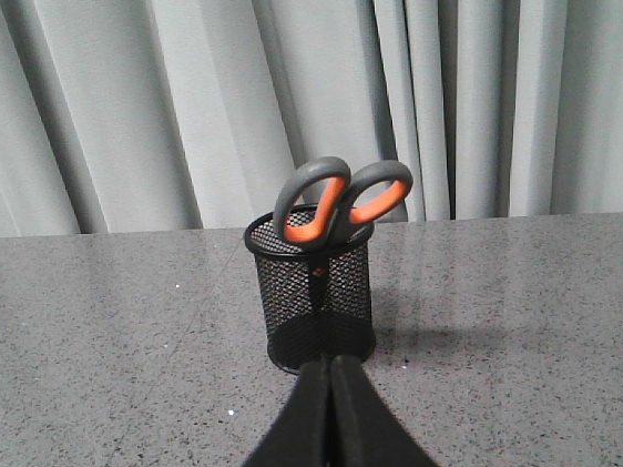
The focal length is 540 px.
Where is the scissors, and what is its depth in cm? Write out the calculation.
Position in the image: (338, 219)
Edge pixels: (278, 236), (383, 161)
Apparent size = sqrt((383 - 278)^2 + (236 - 161)^2) = 129 px
Actual size: about 7.3 cm
Depth = focal length * actual size / apparent size = 540 * 7.3 / 129 = 30.6 cm
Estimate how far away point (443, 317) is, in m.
0.426
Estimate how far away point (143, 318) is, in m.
0.465
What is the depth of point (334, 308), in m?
0.358
